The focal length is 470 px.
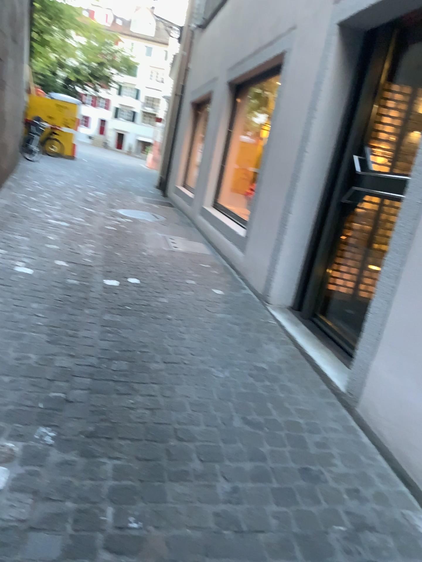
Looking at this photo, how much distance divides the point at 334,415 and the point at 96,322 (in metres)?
1.49

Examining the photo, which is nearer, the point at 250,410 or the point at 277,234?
the point at 250,410

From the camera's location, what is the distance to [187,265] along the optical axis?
4672mm

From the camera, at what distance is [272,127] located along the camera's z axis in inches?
176

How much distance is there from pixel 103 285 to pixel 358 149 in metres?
2.13

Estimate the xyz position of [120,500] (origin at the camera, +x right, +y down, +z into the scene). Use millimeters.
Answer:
(-296, 748, 1544)

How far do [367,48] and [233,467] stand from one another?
286cm

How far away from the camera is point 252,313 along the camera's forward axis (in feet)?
11.7

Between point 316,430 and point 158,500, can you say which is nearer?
point 158,500

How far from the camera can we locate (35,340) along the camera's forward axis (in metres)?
2.49

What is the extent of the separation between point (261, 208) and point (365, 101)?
1.39 m

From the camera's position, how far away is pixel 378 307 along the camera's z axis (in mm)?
2246

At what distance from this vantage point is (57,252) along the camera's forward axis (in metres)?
4.22

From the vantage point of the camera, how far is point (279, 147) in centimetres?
411

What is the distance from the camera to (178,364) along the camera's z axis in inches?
100.0

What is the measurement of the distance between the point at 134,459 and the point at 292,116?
9.98ft

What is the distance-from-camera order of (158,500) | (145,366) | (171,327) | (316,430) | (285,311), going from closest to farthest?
(158,500) → (316,430) → (145,366) → (171,327) → (285,311)

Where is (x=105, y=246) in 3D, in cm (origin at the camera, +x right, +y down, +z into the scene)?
(-110, -30, 488)

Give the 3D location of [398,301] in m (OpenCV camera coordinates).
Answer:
(0.82, 0.11, 2.05)

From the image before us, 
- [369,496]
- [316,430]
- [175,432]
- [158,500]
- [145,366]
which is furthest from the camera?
[145,366]

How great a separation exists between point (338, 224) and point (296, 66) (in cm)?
153

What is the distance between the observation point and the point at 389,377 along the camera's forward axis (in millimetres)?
2082

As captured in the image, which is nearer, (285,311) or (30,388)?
(30,388)
